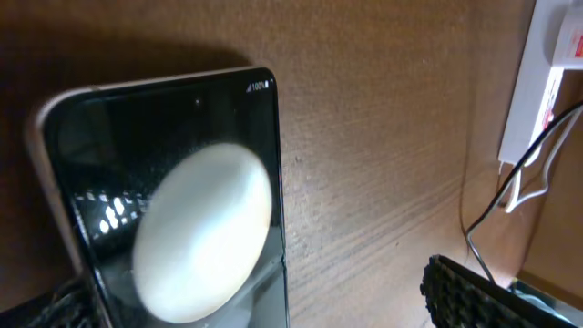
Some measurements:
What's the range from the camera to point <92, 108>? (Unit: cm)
About 6 centimeters
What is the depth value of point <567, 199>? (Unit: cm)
About 61 centimeters
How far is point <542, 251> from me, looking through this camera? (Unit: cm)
About 67 centimeters
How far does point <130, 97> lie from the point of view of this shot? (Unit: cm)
About 7 centimeters
